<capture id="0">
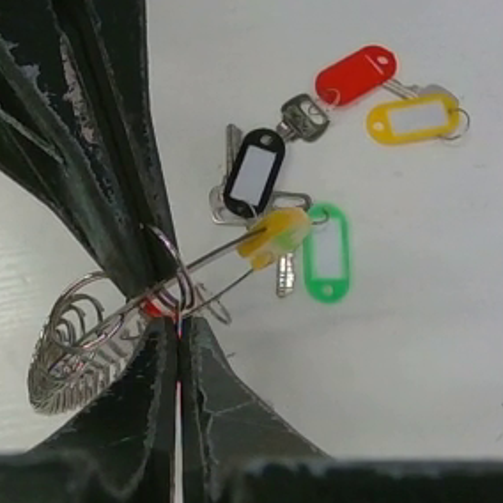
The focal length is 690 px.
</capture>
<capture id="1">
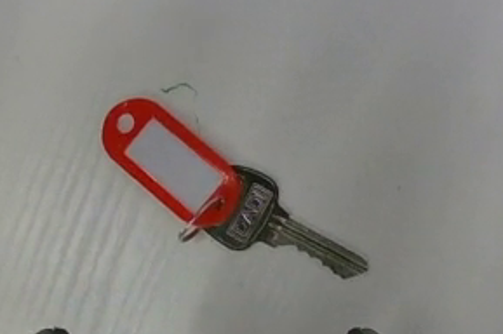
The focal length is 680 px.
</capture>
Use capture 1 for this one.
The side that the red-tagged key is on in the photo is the left.
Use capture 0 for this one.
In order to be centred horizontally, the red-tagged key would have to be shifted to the left.
